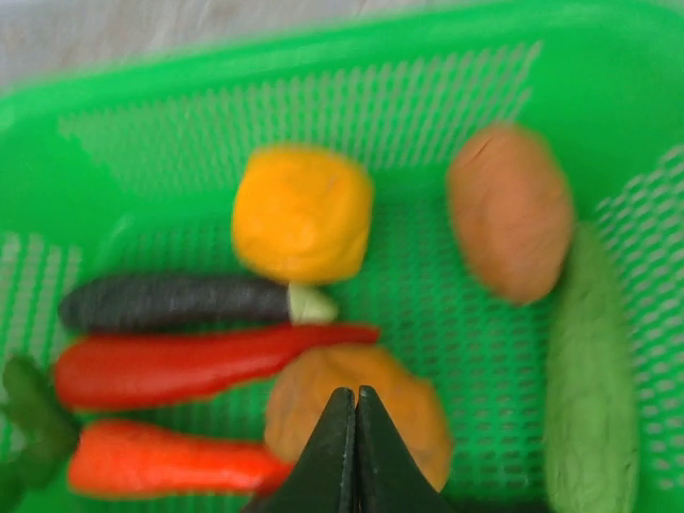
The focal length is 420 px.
Prompt: Compare the depth of the green plastic basket at pixel (x=321, y=96) and pixel (x=241, y=268). Which is farther?
Response: Pixel (x=241, y=268)

Prompt: The carrot at pixel (x=160, y=460) is how far from the camera? Measure in metres. Round it.
Response: 0.21 meters

Prompt: What's the depth to the green cucumber at pixel (x=588, y=395)? Measure in metres. Round it.
Response: 0.18 meters

Prompt: Need depth of pixel (x=278, y=366) from the camera. Measure in metres. Round it.
Response: 0.22 meters

Prompt: So how far away from us is pixel (x=200, y=158) in this picture? Measure in metres. Round it.
Response: 0.24 meters

Prompt: Is the camera more than 0.1 meters away from pixel (x=239, y=278)?
Response: Yes

